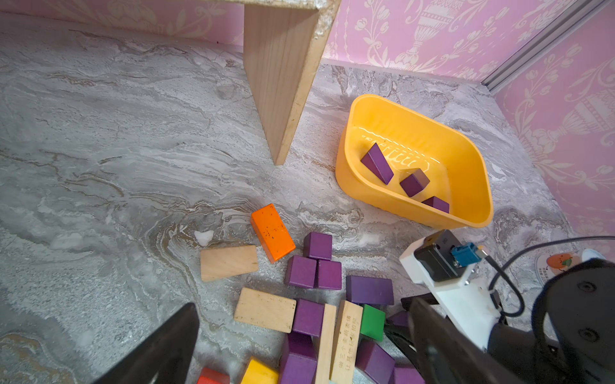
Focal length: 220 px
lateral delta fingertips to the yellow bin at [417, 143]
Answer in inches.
right by 8.2
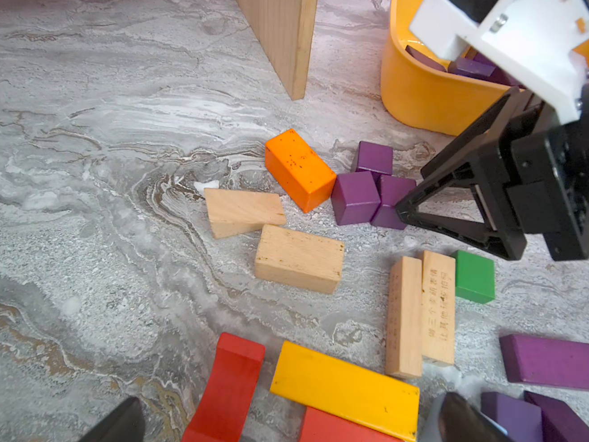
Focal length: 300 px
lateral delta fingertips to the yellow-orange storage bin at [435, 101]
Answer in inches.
right by 5.1
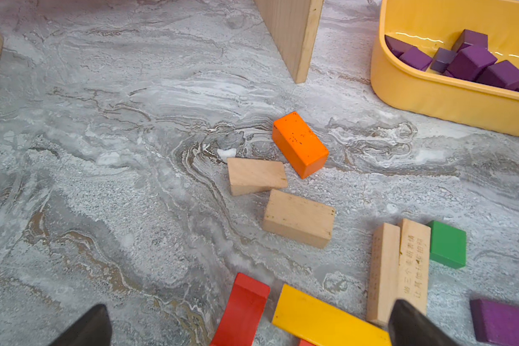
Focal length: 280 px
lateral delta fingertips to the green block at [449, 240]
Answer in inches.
right by 7.0
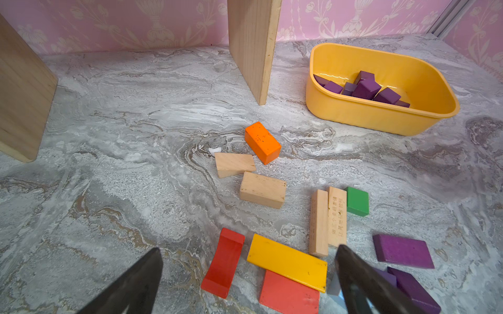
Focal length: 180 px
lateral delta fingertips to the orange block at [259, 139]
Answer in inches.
right by 0.6
